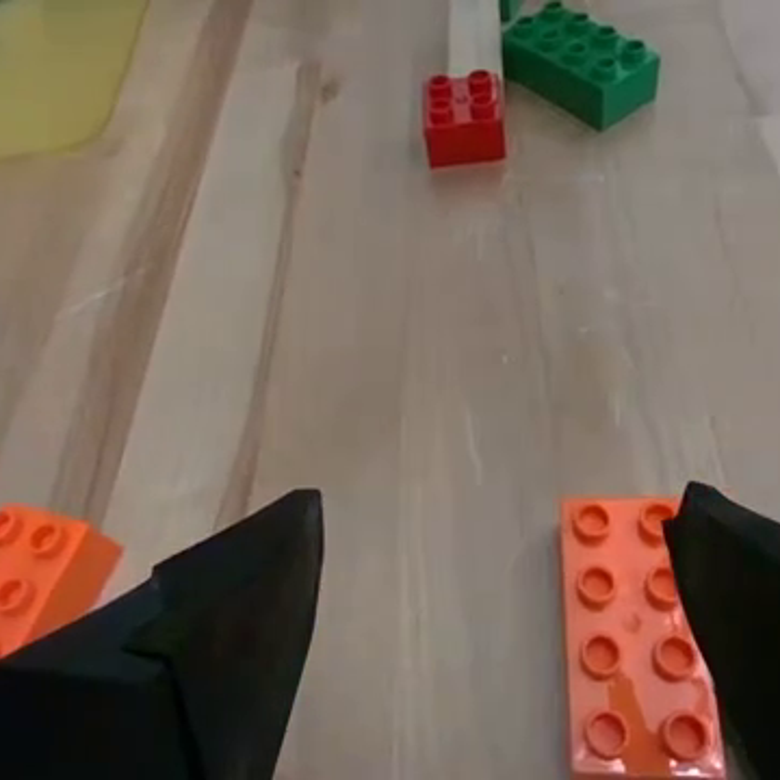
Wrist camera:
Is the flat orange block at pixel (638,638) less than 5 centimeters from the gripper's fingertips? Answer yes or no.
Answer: No
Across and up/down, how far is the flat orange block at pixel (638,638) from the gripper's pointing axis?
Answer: Right 3.5 centimeters, then down 5.1 centimeters
